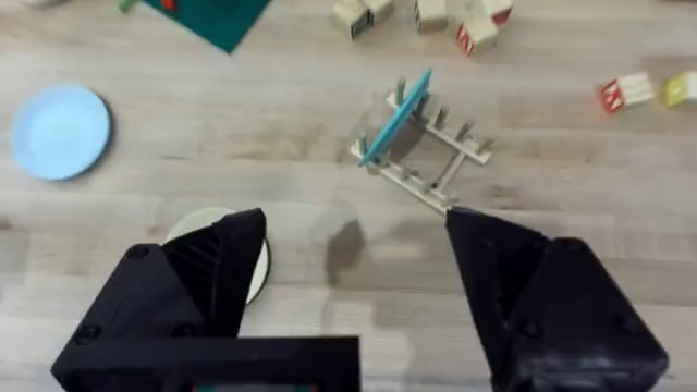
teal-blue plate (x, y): <394, 120>
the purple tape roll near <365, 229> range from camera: Not in this picture.
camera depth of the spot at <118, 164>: 45 cm.
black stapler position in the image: Not visible.
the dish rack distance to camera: 43 cm.
